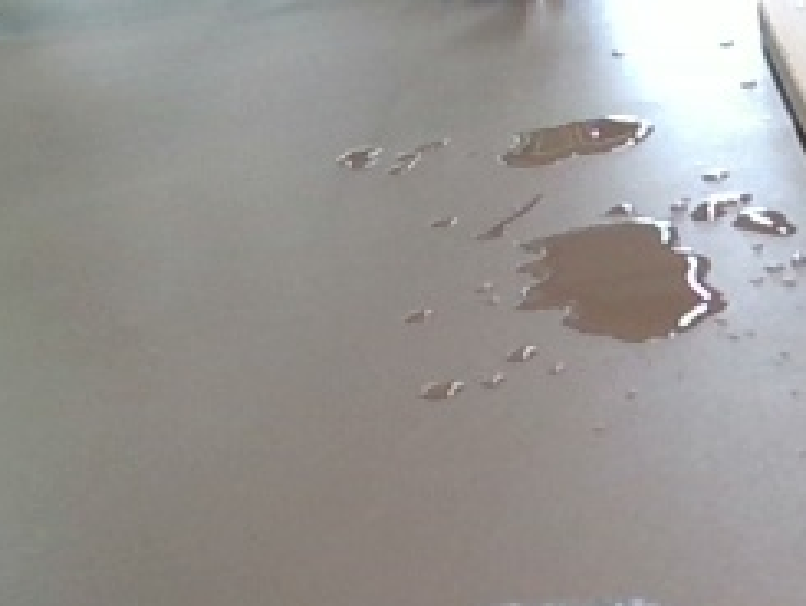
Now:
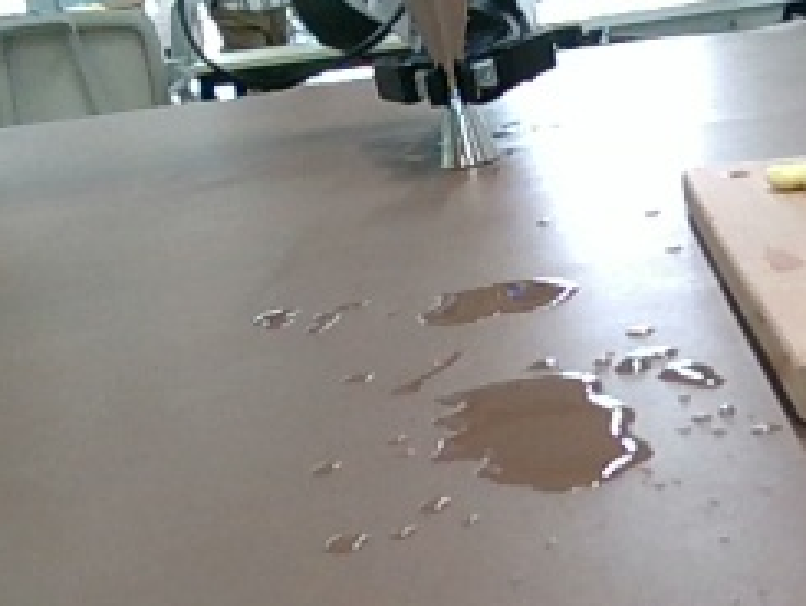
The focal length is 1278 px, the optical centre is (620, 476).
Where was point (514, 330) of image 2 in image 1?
[592, 173]
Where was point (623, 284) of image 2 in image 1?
[699, 123]
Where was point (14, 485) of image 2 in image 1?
[129, 329]
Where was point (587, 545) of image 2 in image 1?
[665, 394]
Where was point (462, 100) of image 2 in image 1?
out of view
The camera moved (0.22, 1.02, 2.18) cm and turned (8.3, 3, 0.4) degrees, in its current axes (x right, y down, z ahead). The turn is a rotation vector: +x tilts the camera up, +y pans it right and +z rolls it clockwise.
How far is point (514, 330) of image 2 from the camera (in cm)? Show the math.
Match in image 1: (592, 173)
Lens distortion: small
Corrected for the turn = (592, 173) rotated by (-8.3, -3, -0.4) degrees = (525, 363)
Parallax in y = 363 - 330 = 33 px
Pixels from centre = 363 - 476 = -113 px
Depth = (focal length * move down - pixels from centre * move ahead) / parallax = (1278 * 1.02 - (-113) * 2.18) / 33 = (1303.56 - (-246.34)) / 33 = 1549.9 / 33 = 47.0 cm
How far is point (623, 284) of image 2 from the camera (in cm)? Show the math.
Match in image 1: (699, 123)
Lens distortion: small
Corrected for the turn = (699, 123) rotated by (-8.3, -3, -0.4) degrees = (629, 316)
Parallax in y = 316 - 284 = 32 px
Pixels from centre = 316 - 476 = -160 px
Depth = (focal length * move down - pixels from centre * move ahead) / parallax = (1278 * 1.02 - (-160) * 2.18) / 32 = (1303.56 - (-348.8)) / 32 = 1652.36 / 32 = 51.6 cm
